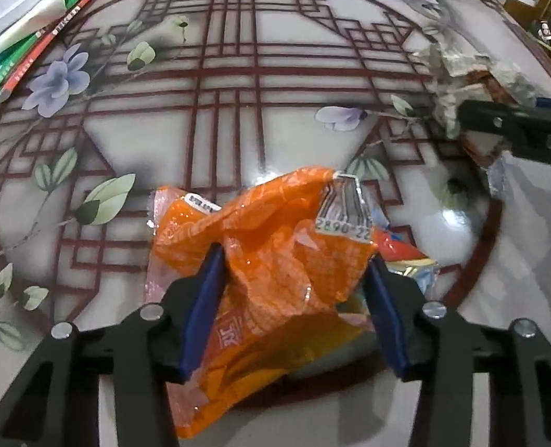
Q: How far does the point at 327,50 lie from the point of view of this shot, in centimetres?
A: 24
Q: For my depth test, please say which of the point at 302,386 and the point at 494,252 is the farther object.
A: point at 494,252
Q: Checking: how far is the point at 451,4 from my camera right now, in centimetres?
A: 32
